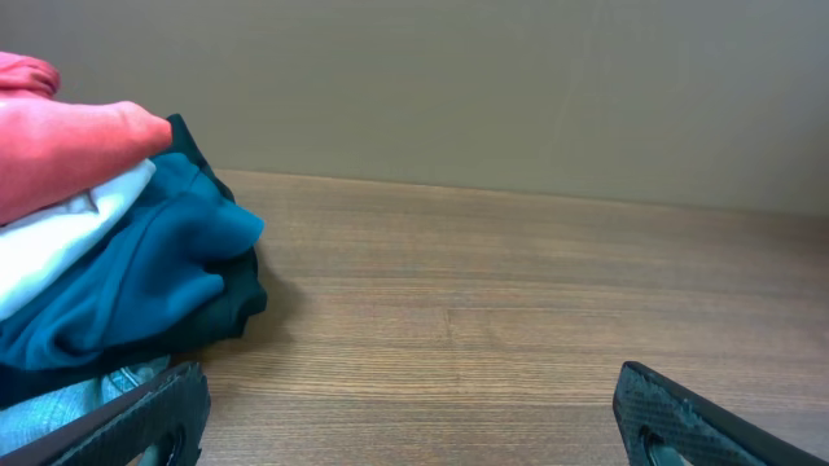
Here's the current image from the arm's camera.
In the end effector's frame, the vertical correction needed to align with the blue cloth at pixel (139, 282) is 5.5 cm down.
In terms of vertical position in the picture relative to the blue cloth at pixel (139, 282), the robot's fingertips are further down.
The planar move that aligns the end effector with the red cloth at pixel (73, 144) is 18.7 cm to the left and 1.6 cm up.
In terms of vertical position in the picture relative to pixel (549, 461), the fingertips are further up.
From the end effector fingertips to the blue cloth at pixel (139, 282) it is 20.6 cm.
